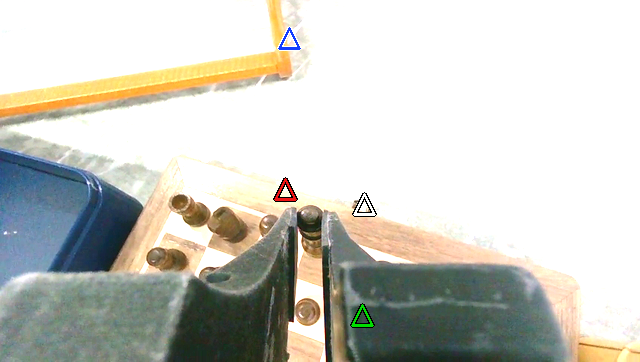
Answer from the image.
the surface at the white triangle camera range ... 24 cm
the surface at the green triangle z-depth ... 3 cm
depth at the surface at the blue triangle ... 31 cm
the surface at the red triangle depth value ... 23 cm
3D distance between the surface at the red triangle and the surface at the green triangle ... 20 cm
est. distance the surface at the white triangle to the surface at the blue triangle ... 18 cm
